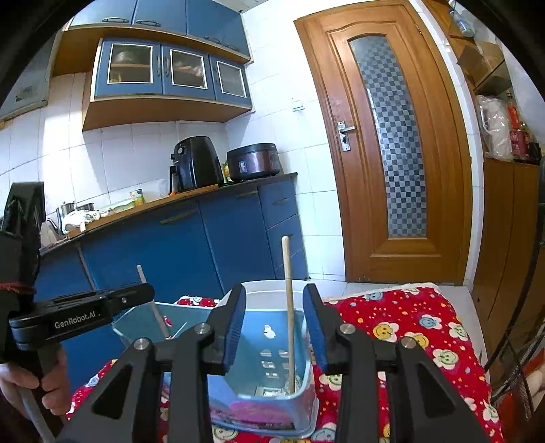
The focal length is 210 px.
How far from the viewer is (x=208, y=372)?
0.065 metres

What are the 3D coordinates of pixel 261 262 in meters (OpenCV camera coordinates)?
(-0.064, 0.132, 1.078)

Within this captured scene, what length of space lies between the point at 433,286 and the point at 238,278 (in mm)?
788

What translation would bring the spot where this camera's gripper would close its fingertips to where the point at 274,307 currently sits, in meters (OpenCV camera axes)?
(0.000, 0.075, 0.188)

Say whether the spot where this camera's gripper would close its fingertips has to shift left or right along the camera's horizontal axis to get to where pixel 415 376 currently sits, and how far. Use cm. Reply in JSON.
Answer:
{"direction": "right", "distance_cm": 4.7}

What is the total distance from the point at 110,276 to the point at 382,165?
132.7 centimetres

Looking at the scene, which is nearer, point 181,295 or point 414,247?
point 181,295

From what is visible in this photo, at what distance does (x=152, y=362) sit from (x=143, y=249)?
618 millimetres

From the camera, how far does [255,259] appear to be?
1.036 m

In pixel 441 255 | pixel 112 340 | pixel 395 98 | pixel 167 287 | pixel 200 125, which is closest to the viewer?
pixel 112 340

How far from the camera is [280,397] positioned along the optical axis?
4.41 inches

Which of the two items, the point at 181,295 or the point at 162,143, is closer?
the point at 181,295

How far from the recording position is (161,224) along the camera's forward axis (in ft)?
2.027

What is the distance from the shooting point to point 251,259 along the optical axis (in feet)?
3.324

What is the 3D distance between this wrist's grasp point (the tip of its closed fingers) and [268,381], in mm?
135

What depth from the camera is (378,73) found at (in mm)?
810

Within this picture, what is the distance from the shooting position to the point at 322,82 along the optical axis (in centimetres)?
99.2

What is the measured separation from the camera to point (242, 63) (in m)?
1.157

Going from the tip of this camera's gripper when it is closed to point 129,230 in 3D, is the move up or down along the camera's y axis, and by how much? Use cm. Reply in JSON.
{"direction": "up", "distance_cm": 5.6}

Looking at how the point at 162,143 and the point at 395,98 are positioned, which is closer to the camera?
the point at 395,98

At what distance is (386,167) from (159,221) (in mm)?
1143

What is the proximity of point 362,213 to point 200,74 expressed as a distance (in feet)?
4.219

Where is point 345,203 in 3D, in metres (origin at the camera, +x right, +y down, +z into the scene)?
(0.439, -0.199, 1.209)

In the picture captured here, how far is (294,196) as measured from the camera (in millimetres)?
1373

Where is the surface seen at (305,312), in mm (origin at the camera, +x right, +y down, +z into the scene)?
(18, 42, 110)

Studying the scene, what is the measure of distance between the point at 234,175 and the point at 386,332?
1151 millimetres

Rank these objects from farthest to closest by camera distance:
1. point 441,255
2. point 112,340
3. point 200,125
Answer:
point 200,125 > point 441,255 > point 112,340
